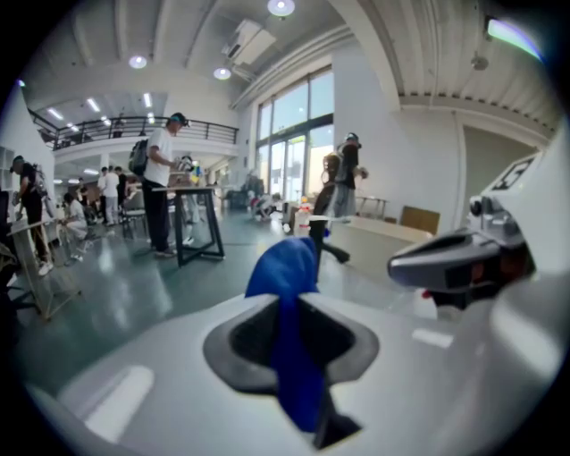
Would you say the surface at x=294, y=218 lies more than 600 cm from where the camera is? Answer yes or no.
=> no
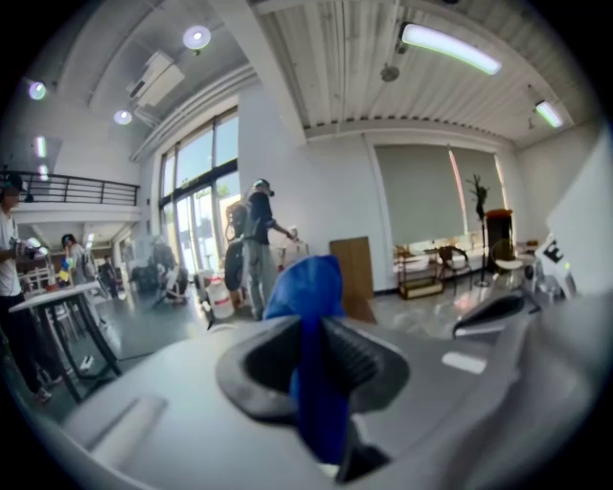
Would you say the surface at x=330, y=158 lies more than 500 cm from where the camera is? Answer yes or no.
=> no
